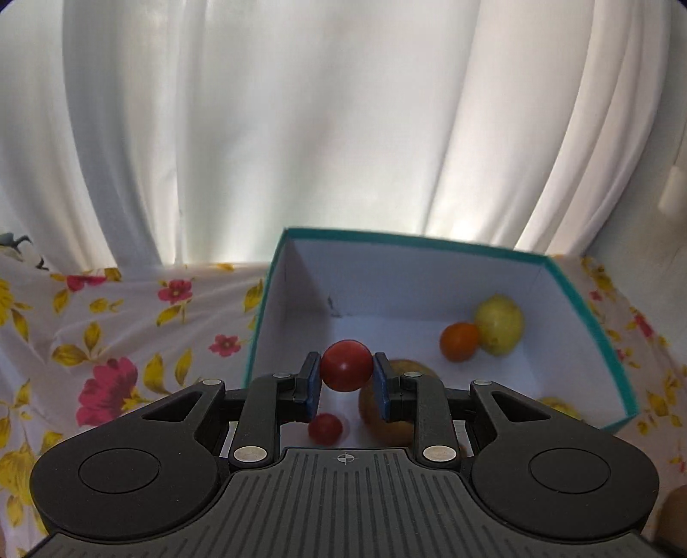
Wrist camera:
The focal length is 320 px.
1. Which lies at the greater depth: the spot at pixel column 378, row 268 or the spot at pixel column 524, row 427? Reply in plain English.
Looks like the spot at pixel column 378, row 268.
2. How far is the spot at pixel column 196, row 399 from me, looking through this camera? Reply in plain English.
The depth is 85 mm.
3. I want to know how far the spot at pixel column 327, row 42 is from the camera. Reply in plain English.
Its depth is about 241 mm.
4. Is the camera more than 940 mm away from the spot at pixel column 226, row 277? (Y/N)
N
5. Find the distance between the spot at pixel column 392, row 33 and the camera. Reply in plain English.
Depth: 243 mm.
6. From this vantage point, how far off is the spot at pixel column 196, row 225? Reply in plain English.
The spot at pixel column 196, row 225 sits about 342 mm away.
